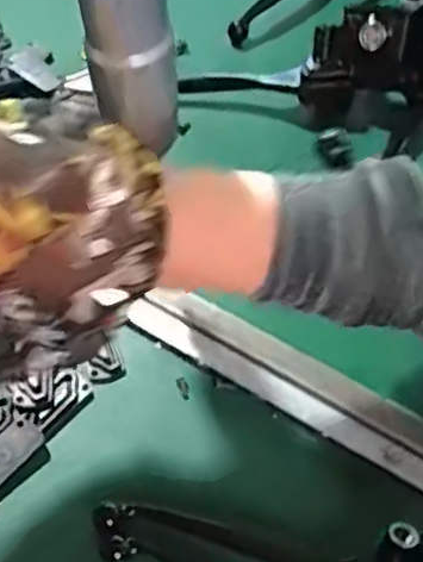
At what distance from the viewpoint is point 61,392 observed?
0.42 meters

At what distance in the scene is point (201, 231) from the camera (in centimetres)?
32.8

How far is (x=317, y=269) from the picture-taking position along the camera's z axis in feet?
1.13

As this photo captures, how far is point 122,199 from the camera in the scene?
0.951ft

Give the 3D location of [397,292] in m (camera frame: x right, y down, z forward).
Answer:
(0.087, 0.007, 0.339)

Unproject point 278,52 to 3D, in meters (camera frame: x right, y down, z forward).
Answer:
(0.055, -0.189, 0.636)

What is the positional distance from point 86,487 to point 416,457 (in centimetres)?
19.5

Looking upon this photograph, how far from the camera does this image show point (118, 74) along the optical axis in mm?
335

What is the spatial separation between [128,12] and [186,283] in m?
0.12

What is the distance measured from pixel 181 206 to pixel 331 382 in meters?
0.17

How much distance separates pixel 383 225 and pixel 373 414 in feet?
0.46

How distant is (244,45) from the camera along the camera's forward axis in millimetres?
623

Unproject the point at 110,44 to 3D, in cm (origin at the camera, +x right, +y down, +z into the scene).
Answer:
(-4.5, -10.1, 32.5)

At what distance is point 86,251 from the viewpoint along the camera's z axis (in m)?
0.29

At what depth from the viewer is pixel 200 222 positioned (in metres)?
0.33

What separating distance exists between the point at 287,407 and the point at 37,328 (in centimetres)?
17.8

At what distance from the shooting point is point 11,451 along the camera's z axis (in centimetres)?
39.4

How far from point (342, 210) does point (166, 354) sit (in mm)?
160
